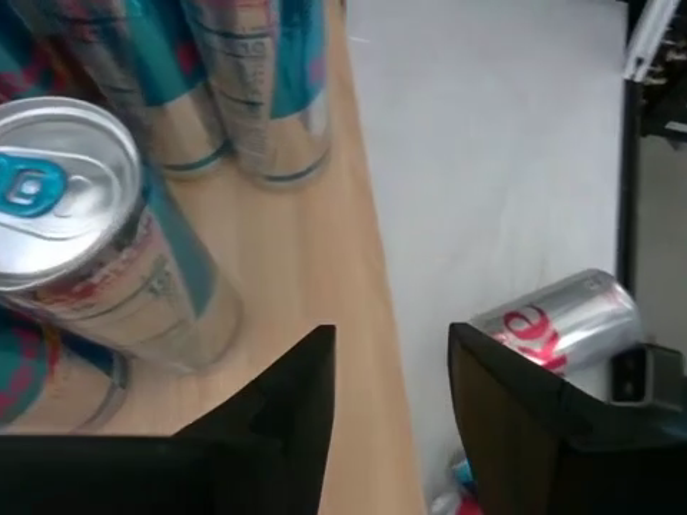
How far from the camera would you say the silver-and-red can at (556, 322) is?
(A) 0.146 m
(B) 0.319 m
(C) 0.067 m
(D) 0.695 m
(B) 0.319 m
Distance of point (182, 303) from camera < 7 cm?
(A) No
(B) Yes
(A) No
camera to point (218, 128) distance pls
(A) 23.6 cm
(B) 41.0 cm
(A) 23.6 cm
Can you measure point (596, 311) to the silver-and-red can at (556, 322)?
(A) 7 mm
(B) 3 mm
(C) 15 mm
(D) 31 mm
(D) 31 mm
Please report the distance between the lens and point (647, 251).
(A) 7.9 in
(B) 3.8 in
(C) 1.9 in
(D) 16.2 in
(D) 16.2 in
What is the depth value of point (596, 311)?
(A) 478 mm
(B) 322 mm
(B) 322 mm
